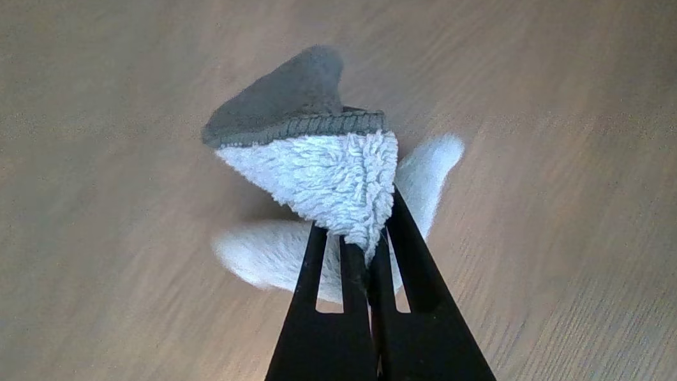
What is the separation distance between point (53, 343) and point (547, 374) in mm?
385

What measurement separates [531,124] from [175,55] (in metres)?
0.258

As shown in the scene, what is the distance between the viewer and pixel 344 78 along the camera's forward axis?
297 millimetres

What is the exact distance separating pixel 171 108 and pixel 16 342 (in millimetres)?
206

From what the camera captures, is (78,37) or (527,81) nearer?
(78,37)

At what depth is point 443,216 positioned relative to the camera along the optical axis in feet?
1.040

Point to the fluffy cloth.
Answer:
(323, 168)

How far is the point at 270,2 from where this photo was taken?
0.284 meters

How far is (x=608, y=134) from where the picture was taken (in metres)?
0.319

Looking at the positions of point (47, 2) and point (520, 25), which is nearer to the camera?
point (47, 2)

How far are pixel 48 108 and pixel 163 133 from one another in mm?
77

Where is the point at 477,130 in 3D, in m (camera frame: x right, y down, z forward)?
(0.101, -0.043, 0.310)

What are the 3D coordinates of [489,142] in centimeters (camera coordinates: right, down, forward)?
(11.0, -3.5, 31.2)

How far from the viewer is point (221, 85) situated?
287 millimetres

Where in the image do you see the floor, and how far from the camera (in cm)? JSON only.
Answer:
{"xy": [74, 226], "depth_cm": 28.6}

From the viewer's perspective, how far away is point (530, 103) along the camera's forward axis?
31.1cm

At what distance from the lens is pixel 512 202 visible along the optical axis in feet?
1.042

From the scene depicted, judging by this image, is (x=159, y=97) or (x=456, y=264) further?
(x=456, y=264)

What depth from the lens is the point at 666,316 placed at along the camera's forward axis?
0.344m
